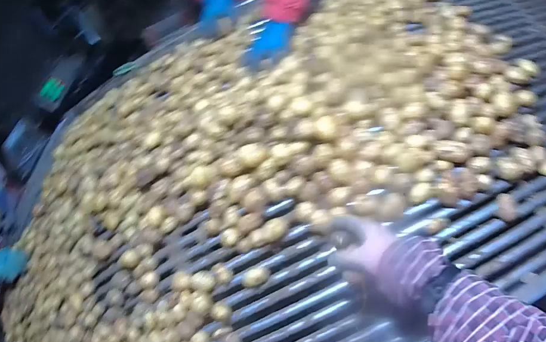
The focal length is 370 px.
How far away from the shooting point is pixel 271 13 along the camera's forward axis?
91.7 centimetres

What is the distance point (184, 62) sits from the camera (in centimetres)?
96.0

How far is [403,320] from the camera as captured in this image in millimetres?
516

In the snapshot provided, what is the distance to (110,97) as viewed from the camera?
97.6 cm

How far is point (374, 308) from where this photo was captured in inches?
21.15

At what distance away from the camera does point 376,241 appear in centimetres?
46.3

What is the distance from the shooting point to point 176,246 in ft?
2.419

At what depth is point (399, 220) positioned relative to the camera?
0.574 m
